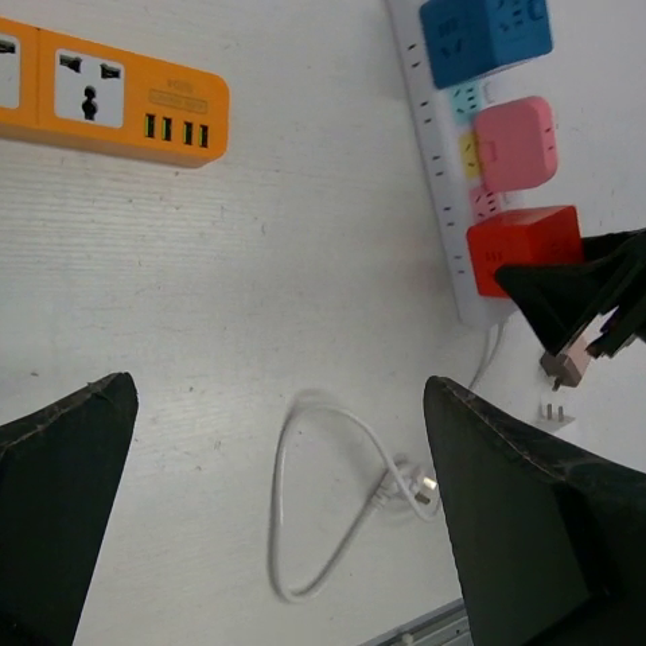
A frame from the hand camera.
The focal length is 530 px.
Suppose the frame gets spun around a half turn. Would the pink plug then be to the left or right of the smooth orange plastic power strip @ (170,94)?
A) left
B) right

A)

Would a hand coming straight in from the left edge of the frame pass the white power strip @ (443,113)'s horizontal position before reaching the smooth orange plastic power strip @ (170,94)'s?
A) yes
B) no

B)

